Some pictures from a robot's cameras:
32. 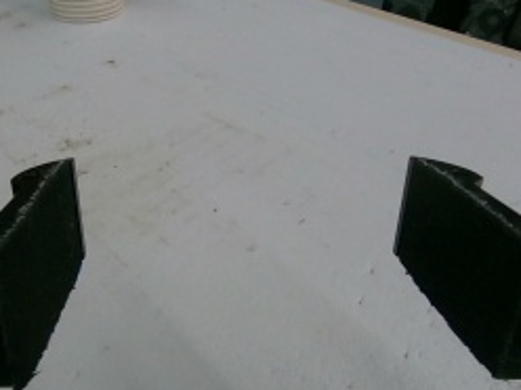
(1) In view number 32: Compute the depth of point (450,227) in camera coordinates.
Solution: 9.6 cm
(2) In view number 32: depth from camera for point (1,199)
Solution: 22.9 cm
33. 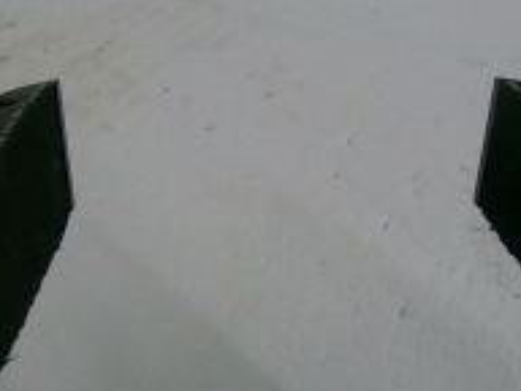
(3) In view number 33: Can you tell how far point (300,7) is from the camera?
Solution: 30.1 cm
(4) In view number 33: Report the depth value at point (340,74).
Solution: 26.2 cm
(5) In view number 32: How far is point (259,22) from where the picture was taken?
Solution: 43.8 cm
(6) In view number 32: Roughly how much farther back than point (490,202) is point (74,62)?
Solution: 26.7 cm
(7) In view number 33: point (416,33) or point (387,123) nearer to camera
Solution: point (387,123)
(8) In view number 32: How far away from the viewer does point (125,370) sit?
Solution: 16.7 cm
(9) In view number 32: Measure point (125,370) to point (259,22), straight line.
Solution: 35.9 cm
